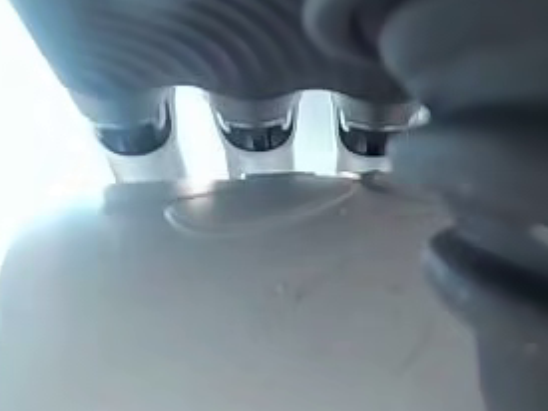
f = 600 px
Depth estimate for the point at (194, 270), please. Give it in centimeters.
9.2 centimeters
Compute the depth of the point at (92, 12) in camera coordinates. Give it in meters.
0.086 meters
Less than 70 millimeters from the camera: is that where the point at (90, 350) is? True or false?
false
